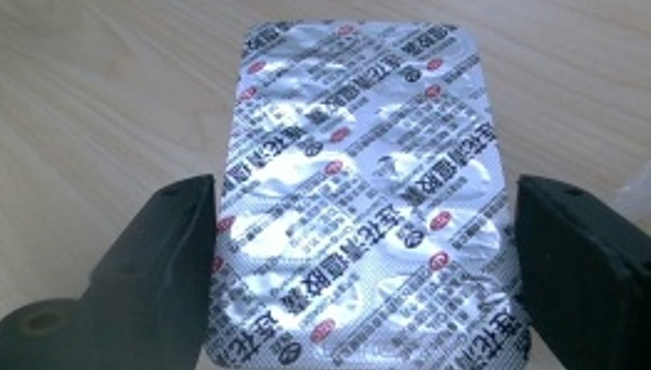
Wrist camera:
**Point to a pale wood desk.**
(38, 108)

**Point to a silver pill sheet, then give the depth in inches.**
(364, 192), 3.6 in

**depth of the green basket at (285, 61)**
Not in this picture

